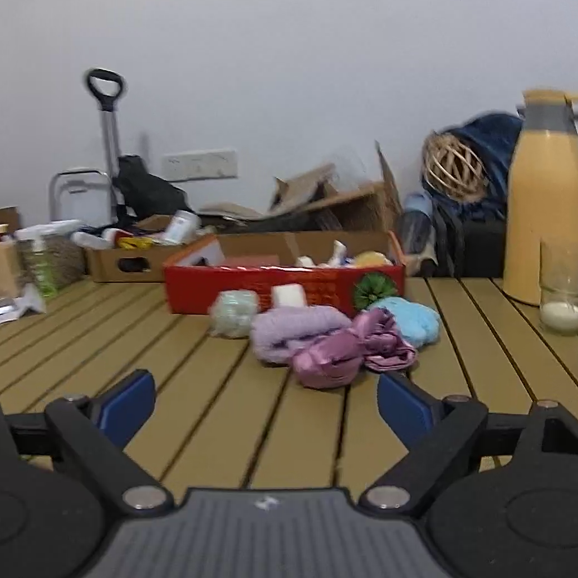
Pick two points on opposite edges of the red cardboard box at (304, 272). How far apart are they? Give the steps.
Actual size ≈ 32.3 cm
Opposite edges: (163, 271), (403, 274)
Size in pixels = √((403 - 163)² + (274 - 271)²) = 240 px
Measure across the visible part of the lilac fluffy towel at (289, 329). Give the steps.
Actual size ≈ 9.6 cm
Opposite edges: (253, 352), (327, 306)
Size in pixels = √((327 - 253)² + (352 - 306)²) = 87 px
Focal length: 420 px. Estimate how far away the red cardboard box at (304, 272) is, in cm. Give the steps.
Distance from the camera = focal length · actual size / size in pixels = 420 · 32.3 / 240 = 56.5 cm
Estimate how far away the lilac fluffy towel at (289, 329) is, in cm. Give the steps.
Distance from the camera = focal length · actual size / size in pixels = 420 · 9.6 / 87 = 46.3 cm
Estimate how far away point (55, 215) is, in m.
1.471
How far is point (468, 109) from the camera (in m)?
1.076
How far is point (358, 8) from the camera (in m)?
1.058
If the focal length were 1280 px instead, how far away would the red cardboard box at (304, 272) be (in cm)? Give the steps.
Distance from the camera = focal length · actual size / size in pixels = 1280 · 32.3 / 240 = 172.3 cm
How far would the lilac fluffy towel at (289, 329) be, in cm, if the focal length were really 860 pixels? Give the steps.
Distance from the camera = focal length · actual size / size in pixels = 860 · 9.6 / 87 = 94.9 cm
